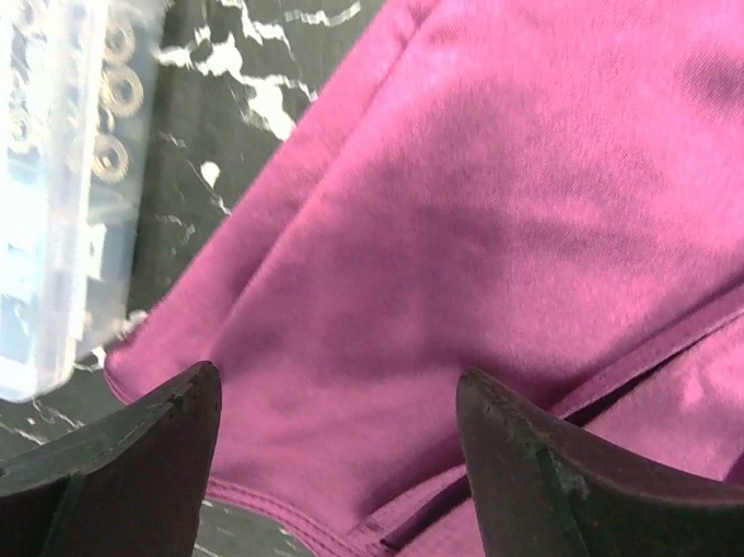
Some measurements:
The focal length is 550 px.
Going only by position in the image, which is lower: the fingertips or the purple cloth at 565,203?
The fingertips
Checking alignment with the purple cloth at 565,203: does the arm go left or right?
right
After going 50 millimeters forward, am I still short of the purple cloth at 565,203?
No
